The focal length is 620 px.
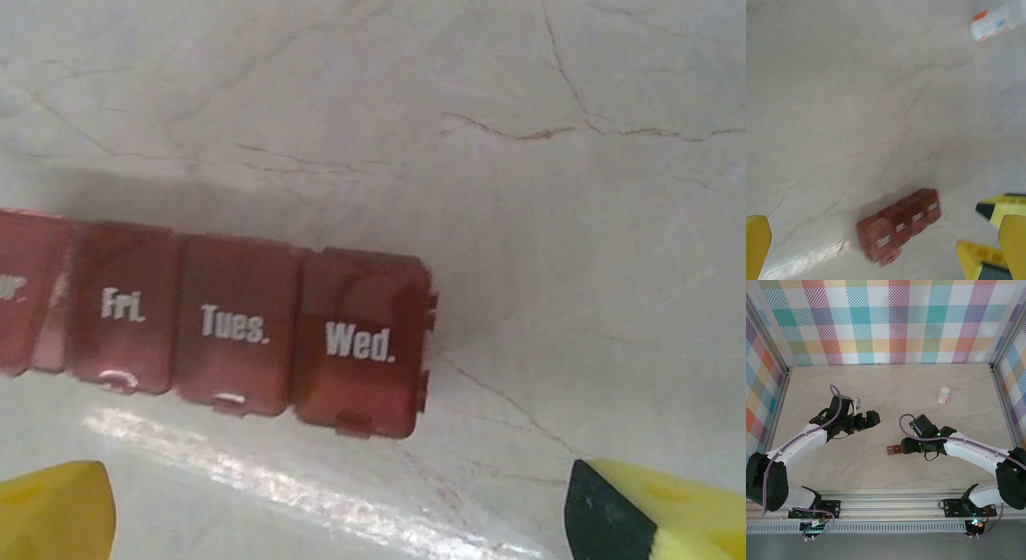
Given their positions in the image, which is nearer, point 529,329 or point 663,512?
point 663,512

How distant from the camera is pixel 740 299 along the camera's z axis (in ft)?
0.467

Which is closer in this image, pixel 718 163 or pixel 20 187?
pixel 718 163

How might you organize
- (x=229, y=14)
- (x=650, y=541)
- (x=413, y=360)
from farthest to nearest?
(x=229, y=14), (x=413, y=360), (x=650, y=541)

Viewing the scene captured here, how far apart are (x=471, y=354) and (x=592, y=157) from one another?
0.054 meters

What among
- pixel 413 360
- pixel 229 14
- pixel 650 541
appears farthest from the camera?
pixel 229 14

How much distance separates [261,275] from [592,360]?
0.079 m

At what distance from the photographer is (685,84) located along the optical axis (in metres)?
0.140

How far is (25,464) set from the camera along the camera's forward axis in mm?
174

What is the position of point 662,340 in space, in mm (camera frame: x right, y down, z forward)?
(66, 14, 145)

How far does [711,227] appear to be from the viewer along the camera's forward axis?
142 mm

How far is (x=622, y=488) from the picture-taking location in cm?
8.1

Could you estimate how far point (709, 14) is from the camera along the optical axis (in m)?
0.139

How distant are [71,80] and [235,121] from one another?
5.1cm

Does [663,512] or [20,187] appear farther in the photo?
[20,187]

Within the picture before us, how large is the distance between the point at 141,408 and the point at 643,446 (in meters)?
0.128

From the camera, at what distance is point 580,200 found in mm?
146

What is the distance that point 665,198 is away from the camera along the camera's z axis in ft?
0.469

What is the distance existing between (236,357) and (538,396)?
0.236 feet

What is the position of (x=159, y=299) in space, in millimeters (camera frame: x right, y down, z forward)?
(-49, 4, 138)

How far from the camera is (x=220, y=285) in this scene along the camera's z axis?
136 millimetres

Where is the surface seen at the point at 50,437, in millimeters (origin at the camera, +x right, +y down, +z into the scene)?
(-93, 46, 172)

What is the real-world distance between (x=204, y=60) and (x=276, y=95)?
0.022 metres
